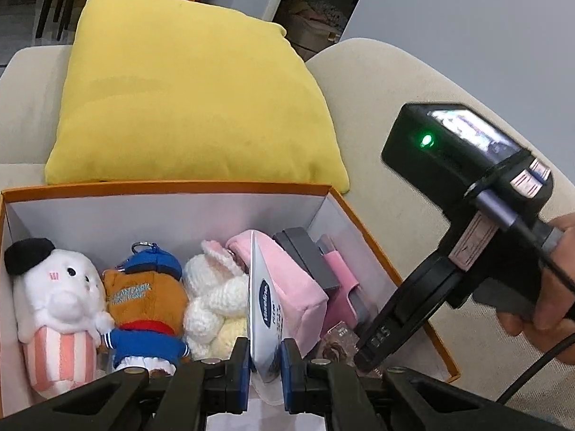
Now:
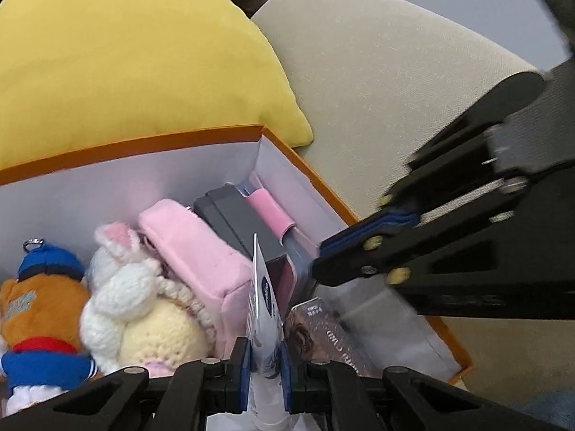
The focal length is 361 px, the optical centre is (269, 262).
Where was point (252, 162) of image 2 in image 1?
[316, 210]
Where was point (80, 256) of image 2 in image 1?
[180, 262]
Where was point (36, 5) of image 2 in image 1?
[126, 21]
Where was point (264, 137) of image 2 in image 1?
[329, 194]
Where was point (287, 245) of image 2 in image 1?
[339, 278]
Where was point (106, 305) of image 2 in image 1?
[219, 304]
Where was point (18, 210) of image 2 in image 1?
[137, 216]
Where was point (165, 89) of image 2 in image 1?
[239, 128]
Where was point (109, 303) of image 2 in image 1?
[222, 303]
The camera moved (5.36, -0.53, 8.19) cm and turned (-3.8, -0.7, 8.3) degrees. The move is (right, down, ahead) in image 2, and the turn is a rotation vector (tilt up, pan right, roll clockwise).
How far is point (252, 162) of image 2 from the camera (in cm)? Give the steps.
In image 1: (316, 210)
Lens distortion: small
With the camera's turn undone = (316, 210) rotated by (3.8, 0.7, -8.3) degrees = (311, 179)
Shift in x = 311 - 252 = 59 px
Pixels from centre = 311 - 269 = 42 px
Depth = (focal length * move right - pixels from centre * move ahead) / shift = (361 * 5.36 - 42 * 8.19) / 59 = (1934.96 - 343.98) / 59 = 1590.98 / 59 = 27.0 cm
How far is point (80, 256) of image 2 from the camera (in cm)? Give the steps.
In image 1: (180, 262)
Lens distortion: too large to triangulate
Depth by eye: about 22.7 cm
